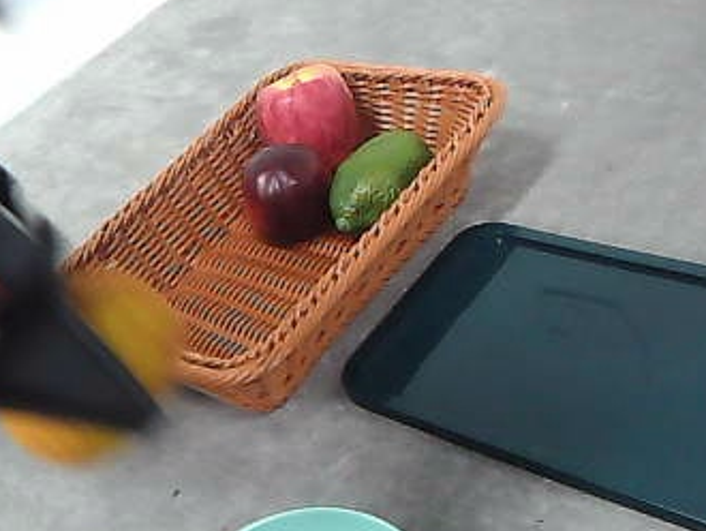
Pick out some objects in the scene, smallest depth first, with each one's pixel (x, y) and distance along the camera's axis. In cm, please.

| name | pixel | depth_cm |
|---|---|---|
| green avocado | [366, 183] | 58.7 |
| red apple | [285, 187] | 60.3 |
| brown wicker basket | [257, 315] | 60.5 |
| red apple | [313, 105] | 63.9 |

